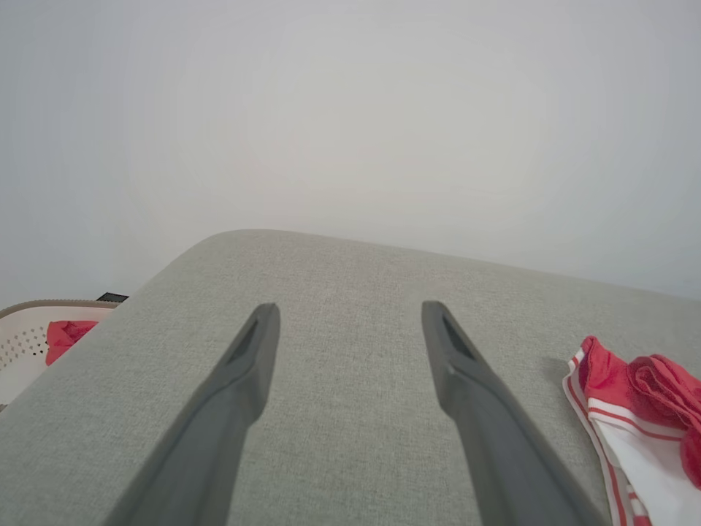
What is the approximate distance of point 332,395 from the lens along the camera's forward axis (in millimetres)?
263

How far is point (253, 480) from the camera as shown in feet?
0.699

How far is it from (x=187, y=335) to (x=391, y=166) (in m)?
0.446

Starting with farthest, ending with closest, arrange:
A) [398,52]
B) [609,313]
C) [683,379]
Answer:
[398,52] → [609,313] → [683,379]

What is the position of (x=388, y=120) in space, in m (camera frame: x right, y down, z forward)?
(0.064, -0.237, 0.585)

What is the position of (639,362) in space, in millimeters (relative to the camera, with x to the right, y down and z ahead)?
(202, 70, 243)

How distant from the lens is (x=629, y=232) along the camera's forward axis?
0.640m

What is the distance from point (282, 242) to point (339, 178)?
23.5 cm

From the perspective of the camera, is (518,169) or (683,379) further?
(518,169)

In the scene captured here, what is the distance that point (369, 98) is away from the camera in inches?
22.51

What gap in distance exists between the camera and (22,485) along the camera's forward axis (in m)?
0.199

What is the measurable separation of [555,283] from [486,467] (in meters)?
0.394

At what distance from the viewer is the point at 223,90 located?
1.933 feet

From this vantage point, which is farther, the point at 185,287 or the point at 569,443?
the point at 185,287

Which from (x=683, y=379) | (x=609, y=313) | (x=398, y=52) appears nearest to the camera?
(x=683, y=379)

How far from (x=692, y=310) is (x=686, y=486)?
0.244m

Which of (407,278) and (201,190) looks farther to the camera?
(201,190)

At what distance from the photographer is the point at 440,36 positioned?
51.2cm

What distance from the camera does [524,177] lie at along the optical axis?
0.609m

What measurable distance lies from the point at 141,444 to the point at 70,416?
60 millimetres

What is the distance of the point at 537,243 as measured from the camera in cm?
67.1

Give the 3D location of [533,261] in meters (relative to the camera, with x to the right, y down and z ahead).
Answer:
(0.356, -0.003, 0.688)

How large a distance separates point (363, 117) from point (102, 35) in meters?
0.442
